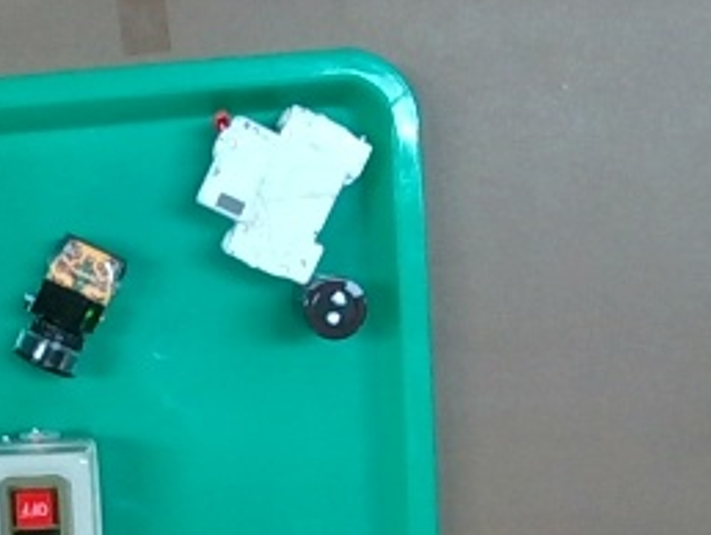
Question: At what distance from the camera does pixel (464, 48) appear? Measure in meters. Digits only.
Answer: 0.570

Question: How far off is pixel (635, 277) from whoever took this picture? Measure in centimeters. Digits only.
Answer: 59.3

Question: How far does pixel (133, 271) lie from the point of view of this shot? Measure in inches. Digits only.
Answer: 21.3

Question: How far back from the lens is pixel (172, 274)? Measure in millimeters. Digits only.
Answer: 545

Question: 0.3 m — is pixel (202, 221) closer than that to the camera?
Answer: nope

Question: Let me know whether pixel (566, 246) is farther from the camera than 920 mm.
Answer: nope

